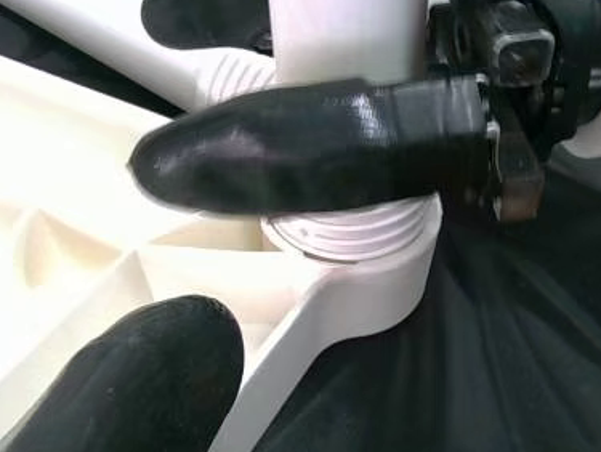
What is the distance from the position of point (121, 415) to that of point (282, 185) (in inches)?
2.26

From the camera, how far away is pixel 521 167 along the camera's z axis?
11.7 cm

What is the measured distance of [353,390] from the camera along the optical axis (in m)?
0.218

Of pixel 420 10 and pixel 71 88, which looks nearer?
pixel 420 10

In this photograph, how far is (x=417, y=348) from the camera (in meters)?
0.227

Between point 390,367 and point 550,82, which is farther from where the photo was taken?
point 390,367

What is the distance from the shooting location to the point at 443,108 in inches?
4.62

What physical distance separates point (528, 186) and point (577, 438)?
4.86 inches

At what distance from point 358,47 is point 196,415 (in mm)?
79

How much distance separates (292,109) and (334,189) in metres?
0.015

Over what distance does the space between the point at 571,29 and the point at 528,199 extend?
3.4 cm

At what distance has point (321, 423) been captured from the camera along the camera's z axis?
0.210 m

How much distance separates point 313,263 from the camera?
18.4cm

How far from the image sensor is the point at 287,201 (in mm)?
118

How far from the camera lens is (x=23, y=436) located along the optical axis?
64 millimetres

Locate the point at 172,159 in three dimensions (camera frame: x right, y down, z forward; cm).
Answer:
(-2.2, -1.2, 12.0)

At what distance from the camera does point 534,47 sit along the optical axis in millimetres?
118

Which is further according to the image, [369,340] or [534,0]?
[369,340]

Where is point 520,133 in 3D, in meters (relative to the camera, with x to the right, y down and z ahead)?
(0.041, -0.017, 0.122)

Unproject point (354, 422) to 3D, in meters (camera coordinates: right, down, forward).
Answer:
(0.018, 0.064, 0.210)

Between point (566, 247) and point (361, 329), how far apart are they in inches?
3.87
